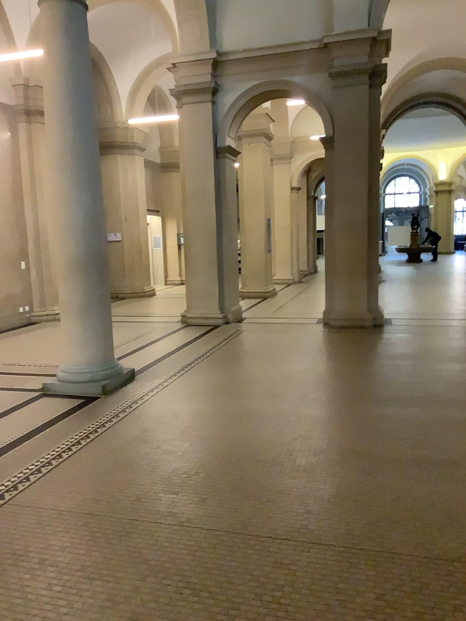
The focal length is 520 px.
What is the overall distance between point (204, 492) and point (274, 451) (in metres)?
0.75

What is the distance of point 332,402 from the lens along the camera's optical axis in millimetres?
4688

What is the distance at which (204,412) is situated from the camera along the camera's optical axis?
180 inches

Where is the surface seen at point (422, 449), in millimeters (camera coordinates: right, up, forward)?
(1357, -1035, 3674)

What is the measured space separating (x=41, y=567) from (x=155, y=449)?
1411 millimetres

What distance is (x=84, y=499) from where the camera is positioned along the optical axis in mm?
3113

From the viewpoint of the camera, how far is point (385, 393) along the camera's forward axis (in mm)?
4848

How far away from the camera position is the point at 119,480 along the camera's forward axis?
3352mm

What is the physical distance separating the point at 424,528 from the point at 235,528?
991 mm

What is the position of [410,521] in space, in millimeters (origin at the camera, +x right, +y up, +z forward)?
(955, -1169, 2764)

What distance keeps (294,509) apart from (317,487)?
12.0 inches

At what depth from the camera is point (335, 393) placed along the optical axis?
16.2 ft

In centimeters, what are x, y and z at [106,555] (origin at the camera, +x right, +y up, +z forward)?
(-62, -125, 256)

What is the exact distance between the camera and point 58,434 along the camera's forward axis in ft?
13.7

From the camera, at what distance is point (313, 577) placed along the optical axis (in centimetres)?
235

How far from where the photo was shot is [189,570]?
2.43m
